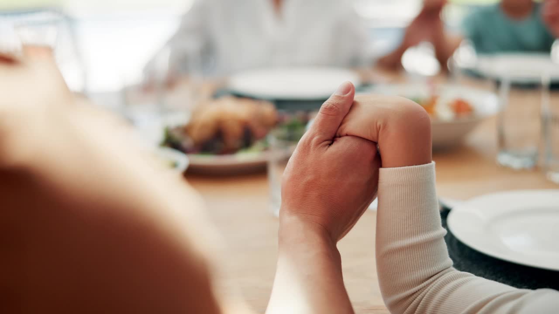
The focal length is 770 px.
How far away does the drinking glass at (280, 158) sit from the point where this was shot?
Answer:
It's roughly 96.4 cm from the lens.
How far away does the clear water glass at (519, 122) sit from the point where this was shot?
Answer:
It's roughly 112.9 cm from the lens.
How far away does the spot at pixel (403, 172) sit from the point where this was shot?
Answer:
It's roughly 76.1 cm from the lens.
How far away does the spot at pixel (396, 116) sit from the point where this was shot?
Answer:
It's roughly 77.9 cm from the lens.
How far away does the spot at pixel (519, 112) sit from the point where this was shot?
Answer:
It's roughly 111.2 cm from the lens.
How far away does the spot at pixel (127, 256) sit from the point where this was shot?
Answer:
It's roughly 57.1 cm from the lens.
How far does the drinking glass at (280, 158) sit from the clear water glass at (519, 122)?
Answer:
About 39.0 cm.
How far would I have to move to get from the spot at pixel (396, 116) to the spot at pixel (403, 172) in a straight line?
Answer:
~6.0 cm
